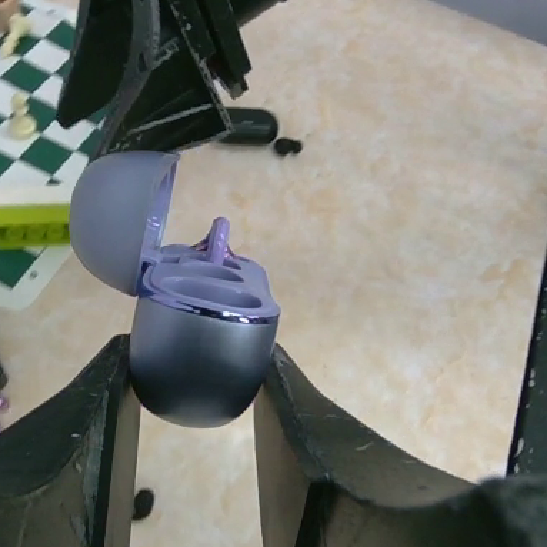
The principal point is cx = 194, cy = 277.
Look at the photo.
- Give three numbers, x, y, z, in cm: the position of the lid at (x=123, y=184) relative to the camera, with axes x right, y down, z forward.
= -1.3, -1.6, 10.9
